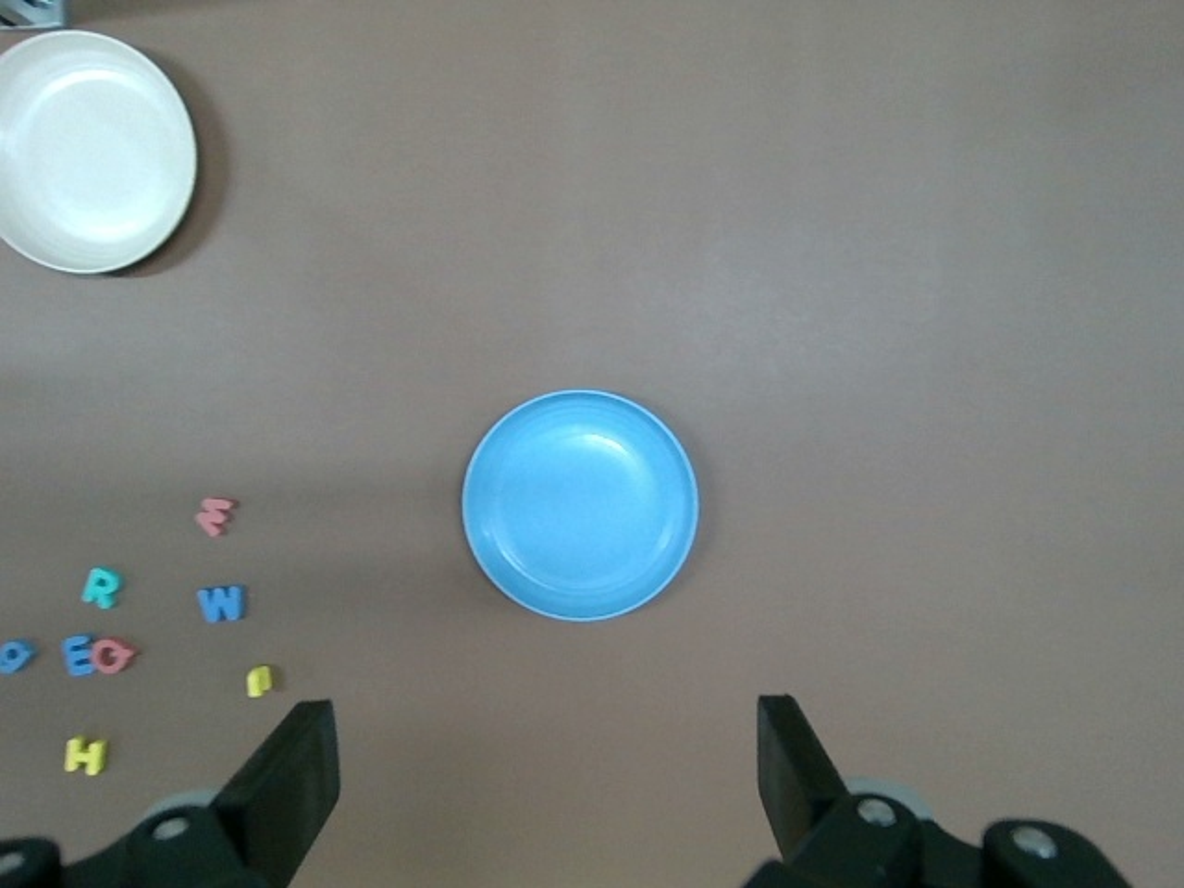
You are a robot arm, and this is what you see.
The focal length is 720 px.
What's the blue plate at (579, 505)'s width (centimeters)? 20.1
